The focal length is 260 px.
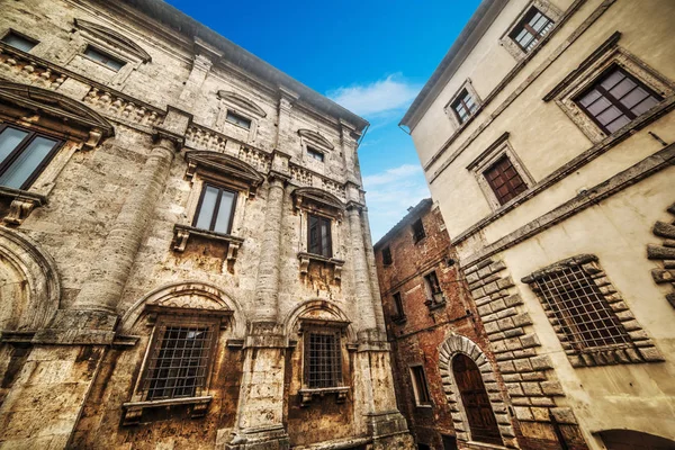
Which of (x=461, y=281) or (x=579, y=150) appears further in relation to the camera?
(x=461, y=281)

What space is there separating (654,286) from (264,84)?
13.7m

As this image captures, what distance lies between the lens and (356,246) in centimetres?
961

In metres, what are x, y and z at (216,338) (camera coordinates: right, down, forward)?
(-2.81, 2.62, 5.96)

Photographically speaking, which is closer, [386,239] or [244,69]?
[244,69]

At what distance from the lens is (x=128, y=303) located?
5.43 metres

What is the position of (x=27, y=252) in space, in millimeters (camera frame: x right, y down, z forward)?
(-5871, 522, 4863)

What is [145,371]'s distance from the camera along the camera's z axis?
5.09 metres

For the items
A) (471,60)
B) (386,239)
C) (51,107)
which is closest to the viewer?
(51,107)

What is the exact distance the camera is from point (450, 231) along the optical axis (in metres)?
10.5

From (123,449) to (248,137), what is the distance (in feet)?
29.9

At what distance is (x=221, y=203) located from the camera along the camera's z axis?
25.8 feet

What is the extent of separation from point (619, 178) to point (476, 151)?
4652 mm

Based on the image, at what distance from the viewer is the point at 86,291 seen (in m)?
4.95

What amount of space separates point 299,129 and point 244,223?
5.74 m

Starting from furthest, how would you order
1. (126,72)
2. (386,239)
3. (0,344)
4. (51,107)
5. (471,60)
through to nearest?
1. (386,239)
2. (471,60)
3. (126,72)
4. (51,107)
5. (0,344)

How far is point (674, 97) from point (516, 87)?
420 centimetres

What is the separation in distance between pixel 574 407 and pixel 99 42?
17022mm

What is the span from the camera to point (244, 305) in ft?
21.9

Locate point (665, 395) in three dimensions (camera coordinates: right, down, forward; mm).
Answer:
(6012, 3125, 4707)

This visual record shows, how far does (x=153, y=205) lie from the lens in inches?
259

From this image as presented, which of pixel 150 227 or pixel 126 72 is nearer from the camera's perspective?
pixel 150 227

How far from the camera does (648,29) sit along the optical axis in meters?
6.16
